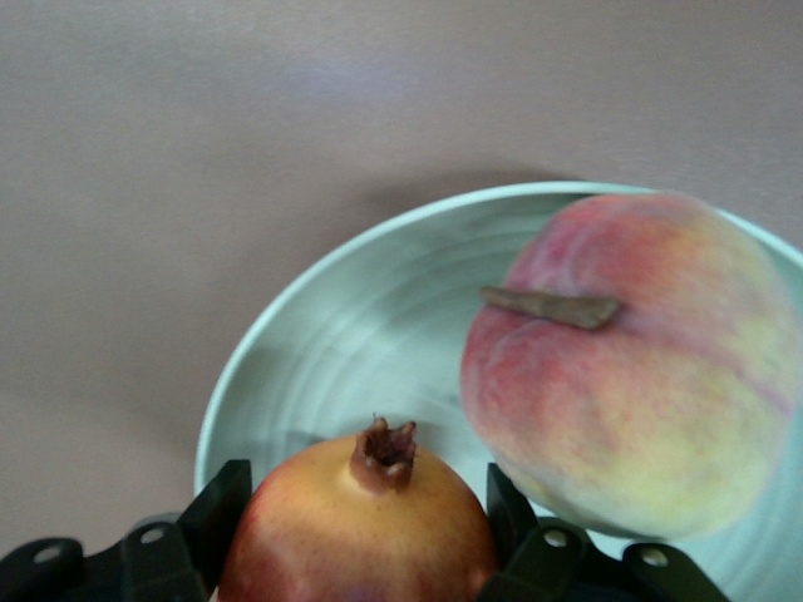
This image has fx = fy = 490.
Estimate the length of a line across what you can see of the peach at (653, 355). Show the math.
Actual size ≈ 7.7 cm
Endpoints: (546, 506), (743, 231)
Size in the image = √((743 - 546)² + (506 - 231)²) = 338 px
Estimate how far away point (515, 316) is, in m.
0.116
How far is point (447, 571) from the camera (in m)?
0.107
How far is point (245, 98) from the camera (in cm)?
14.8
